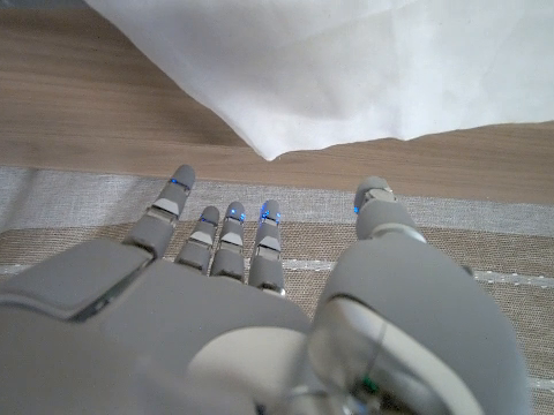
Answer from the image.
which is nearer, point (x=79, y=189) or point (x=530, y=84)
[A] point (x=79, y=189) [B] point (x=530, y=84)
[B] point (x=530, y=84)
What's the difference between how far point (x=549, y=382) is and how far point (x=73, y=78) is from the camera?
[A] 134 mm [B] 205 mm
[A] 134 mm
Depth to point (x=448, y=126), please.
[A] 193 mm [B] 345 mm [C] 109 mm [D] 614 mm
[A] 193 mm
Figure out the depth difference between point (x=152, y=188) and the closer point (x=225, y=112)
[A] 1692 mm [B] 179 mm [C] 379 mm [D] 801 mm
[B] 179 mm
How far would I have to move to get from point (x=73, y=78) to point (x=79, y=189) in a straight line?
[A] 522 mm [B] 241 mm [C] 111 mm
[B] 241 mm
Now find how far point (x=152, y=188) is from point (x=448, y=126).
[A] 191 mm [B] 349 mm [C] 638 mm
[B] 349 mm
